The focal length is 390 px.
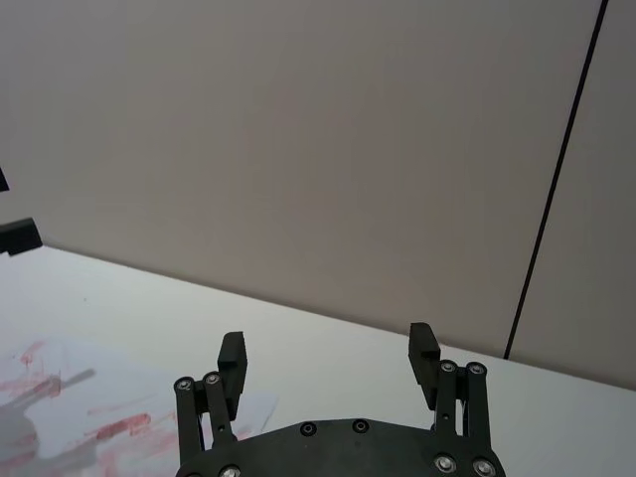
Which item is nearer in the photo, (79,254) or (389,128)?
(389,128)

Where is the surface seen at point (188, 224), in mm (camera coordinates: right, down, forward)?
(-170, -19, 503)

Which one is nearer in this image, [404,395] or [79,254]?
[404,395]

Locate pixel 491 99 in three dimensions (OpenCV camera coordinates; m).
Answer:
(0.147, -0.119, 0.332)

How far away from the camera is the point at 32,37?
0.466 metres

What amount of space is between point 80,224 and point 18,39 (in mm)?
243

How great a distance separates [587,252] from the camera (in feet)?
1.198

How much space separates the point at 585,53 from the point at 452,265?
8.59 inches

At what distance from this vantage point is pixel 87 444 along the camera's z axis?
1.005ft

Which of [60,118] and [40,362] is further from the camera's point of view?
[60,118]

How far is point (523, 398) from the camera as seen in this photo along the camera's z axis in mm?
365

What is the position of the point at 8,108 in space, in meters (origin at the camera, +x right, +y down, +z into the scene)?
(-0.423, -0.176, 0.525)

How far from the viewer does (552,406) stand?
35.9 centimetres

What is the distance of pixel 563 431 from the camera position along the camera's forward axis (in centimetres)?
33.6

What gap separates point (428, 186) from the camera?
1.265 feet

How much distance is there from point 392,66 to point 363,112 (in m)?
0.049

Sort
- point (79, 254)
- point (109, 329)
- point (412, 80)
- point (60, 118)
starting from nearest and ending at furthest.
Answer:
point (412, 80), point (109, 329), point (60, 118), point (79, 254)

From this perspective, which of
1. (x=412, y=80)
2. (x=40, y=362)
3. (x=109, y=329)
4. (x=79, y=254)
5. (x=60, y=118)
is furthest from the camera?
(x=79, y=254)

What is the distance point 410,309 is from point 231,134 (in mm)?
287

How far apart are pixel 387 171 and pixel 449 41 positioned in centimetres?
12.7

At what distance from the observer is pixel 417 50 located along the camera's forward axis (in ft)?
1.099

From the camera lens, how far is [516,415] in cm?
34.8

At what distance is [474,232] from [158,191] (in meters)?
0.383
